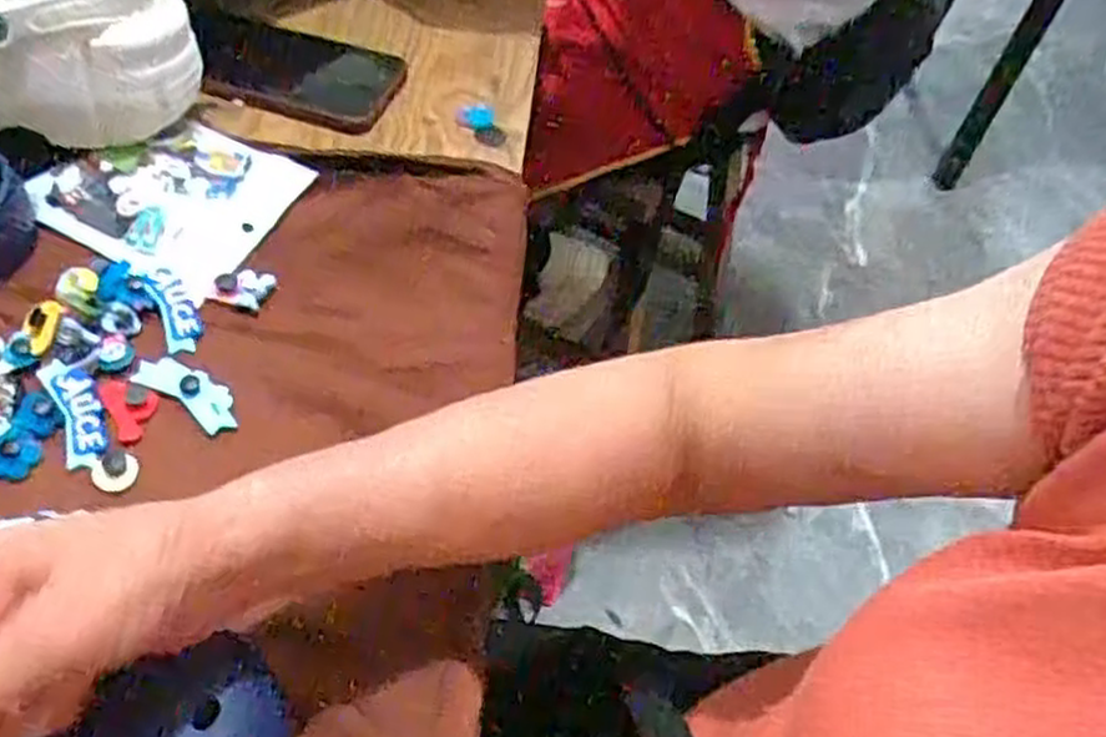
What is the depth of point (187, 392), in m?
0.487
